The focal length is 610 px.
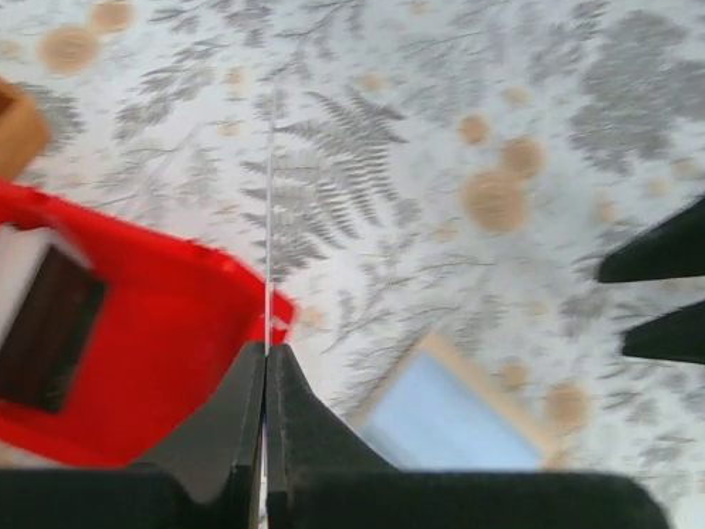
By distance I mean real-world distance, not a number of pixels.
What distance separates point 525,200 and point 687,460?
19.3 centimetres

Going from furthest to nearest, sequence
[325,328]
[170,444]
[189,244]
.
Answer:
[325,328] > [189,244] > [170,444]

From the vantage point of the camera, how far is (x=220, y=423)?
88 millimetres

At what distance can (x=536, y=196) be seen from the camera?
444 mm

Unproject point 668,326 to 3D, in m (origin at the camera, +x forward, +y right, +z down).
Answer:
(0.229, 0.110, 0.022)

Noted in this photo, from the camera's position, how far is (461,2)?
485mm

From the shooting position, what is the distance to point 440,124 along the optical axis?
1.467 feet

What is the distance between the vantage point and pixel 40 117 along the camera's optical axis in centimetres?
35.9

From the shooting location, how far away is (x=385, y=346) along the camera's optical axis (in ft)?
1.28

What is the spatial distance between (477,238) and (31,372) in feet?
0.95

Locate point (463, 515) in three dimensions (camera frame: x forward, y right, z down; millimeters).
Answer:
(32, 6, 13)

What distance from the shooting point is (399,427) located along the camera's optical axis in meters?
0.37

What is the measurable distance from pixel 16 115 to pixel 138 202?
0.09 meters

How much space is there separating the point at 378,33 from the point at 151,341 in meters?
0.28

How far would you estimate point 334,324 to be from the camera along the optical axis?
38.7cm

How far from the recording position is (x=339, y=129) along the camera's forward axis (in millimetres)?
430

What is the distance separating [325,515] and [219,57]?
43.9 centimetres

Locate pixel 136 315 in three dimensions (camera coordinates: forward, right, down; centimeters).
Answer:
(36.0, -13.3, 3.1)

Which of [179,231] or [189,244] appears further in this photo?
[179,231]

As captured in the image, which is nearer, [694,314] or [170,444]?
[170,444]

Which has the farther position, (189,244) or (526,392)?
(526,392)

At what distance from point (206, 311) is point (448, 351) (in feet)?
0.50

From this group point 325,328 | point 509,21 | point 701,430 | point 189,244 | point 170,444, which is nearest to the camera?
point 170,444
